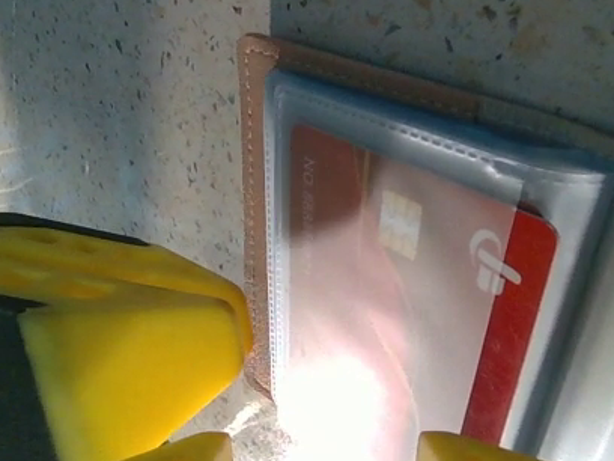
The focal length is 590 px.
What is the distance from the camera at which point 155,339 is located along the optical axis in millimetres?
103

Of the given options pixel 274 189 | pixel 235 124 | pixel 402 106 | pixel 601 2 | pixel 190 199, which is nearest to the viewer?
pixel 601 2

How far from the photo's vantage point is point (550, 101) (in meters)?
0.088

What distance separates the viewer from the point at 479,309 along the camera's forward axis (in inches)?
3.70

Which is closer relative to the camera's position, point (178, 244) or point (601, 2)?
point (601, 2)

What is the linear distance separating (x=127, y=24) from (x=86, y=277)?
9.4 centimetres

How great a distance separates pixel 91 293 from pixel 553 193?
0.078m

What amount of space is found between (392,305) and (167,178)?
10.4cm

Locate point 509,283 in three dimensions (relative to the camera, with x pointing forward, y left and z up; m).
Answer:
(0.088, -0.030, -0.008)

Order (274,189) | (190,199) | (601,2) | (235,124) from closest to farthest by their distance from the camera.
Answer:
(601,2) < (274,189) < (235,124) < (190,199)

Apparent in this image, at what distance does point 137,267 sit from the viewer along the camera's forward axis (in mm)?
126

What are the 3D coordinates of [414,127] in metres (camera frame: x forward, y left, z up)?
(0.093, -0.017, 0.016)

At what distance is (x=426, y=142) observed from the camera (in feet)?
0.298

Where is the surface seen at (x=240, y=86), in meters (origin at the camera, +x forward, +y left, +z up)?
(0.144, 0.016, 0.035)

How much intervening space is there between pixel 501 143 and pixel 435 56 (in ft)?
0.076

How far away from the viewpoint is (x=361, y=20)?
0.110 m

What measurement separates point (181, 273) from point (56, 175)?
0.169 metres

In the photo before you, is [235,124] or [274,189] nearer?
[274,189]

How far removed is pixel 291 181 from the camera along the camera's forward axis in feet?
0.394

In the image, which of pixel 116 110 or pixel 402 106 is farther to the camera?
pixel 116 110

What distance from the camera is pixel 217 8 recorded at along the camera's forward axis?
0.140 meters

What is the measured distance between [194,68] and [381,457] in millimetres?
107

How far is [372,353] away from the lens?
119mm
